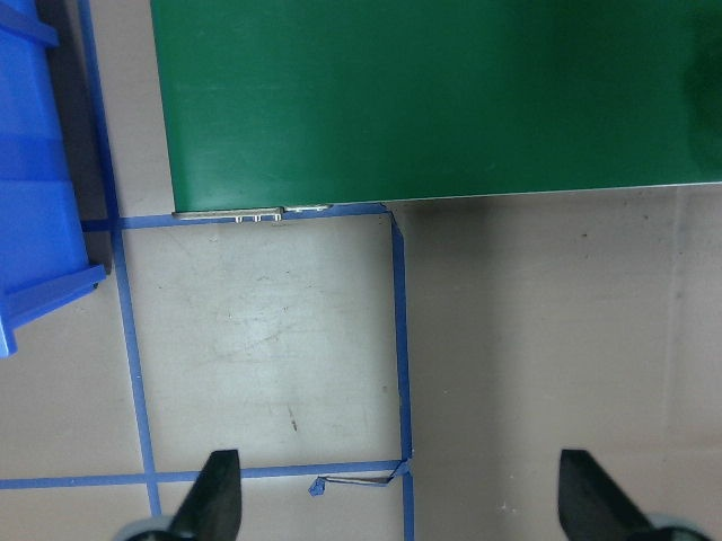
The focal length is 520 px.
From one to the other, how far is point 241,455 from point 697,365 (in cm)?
42.1

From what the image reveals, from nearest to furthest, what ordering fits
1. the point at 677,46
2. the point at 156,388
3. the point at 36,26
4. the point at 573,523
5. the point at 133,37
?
the point at 573,523
the point at 677,46
the point at 36,26
the point at 133,37
the point at 156,388

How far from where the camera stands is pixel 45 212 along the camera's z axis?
38.4 centimetres

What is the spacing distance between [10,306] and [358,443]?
298mm

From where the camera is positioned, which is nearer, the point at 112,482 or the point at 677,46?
the point at 677,46

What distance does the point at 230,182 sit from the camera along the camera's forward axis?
36.4 cm

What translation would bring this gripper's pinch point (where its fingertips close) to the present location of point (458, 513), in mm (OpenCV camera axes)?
(77, 170, 334)

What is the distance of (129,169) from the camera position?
43.2cm

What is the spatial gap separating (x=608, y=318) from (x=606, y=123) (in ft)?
0.600

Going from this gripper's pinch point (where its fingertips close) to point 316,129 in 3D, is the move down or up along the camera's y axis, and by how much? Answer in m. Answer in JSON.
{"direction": "up", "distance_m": 0.156}

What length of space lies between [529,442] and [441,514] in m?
0.108

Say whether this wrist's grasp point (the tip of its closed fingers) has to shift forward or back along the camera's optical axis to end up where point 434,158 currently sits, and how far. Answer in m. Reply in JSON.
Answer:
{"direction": "forward", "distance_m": 0.201}

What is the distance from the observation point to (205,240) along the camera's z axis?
44.4 cm

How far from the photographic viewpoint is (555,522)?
0.497 meters

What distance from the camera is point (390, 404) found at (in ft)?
1.553

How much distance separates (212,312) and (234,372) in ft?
0.188

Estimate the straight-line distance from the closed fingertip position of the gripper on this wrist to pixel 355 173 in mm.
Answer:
240

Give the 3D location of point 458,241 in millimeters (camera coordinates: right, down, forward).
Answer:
(81, -27, 447)

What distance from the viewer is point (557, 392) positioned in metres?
0.473

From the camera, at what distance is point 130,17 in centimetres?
41.1

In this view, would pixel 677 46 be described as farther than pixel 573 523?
Yes

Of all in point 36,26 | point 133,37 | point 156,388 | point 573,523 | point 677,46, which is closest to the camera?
point 573,523

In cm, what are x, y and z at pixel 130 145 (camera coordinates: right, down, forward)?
(-19.2, -10.4, 42.9)

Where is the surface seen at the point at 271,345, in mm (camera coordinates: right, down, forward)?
(-82, 64, 462)

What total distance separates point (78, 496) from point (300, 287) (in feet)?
0.956

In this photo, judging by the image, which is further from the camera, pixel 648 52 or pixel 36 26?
pixel 36 26

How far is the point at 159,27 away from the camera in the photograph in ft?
1.130
